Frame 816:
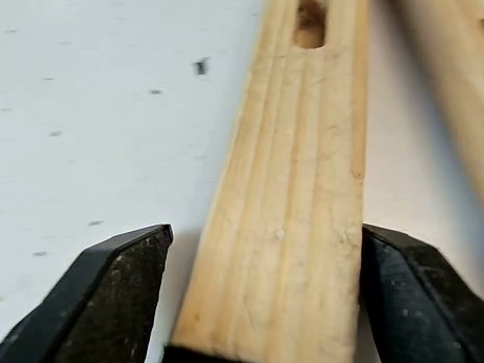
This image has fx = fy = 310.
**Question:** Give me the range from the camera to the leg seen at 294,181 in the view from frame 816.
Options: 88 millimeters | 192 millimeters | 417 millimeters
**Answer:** 88 millimeters

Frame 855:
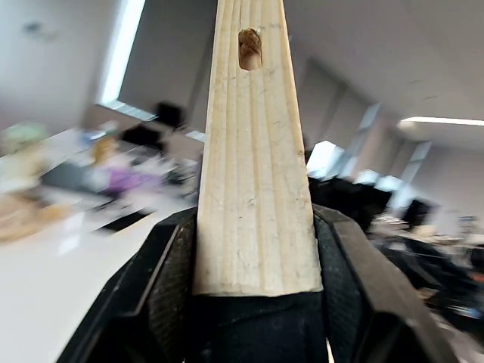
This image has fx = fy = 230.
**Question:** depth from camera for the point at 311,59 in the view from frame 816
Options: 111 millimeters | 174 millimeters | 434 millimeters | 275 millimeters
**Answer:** 111 millimeters

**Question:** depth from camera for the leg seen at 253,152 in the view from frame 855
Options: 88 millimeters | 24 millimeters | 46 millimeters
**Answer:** 88 millimeters

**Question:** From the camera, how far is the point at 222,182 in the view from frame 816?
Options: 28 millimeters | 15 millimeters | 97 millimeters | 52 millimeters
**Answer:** 97 millimeters

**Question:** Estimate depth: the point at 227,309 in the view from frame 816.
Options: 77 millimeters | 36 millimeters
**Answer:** 77 millimeters

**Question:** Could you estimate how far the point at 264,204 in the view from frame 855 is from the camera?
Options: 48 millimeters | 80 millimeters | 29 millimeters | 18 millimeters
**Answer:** 80 millimeters

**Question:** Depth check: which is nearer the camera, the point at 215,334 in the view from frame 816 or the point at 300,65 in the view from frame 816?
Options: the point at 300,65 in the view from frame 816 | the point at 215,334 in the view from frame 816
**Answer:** the point at 215,334 in the view from frame 816

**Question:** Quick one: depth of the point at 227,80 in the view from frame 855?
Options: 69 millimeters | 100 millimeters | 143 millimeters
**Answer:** 100 millimeters

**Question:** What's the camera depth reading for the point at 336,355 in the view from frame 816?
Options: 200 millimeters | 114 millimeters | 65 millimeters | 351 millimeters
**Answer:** 65 millimeters

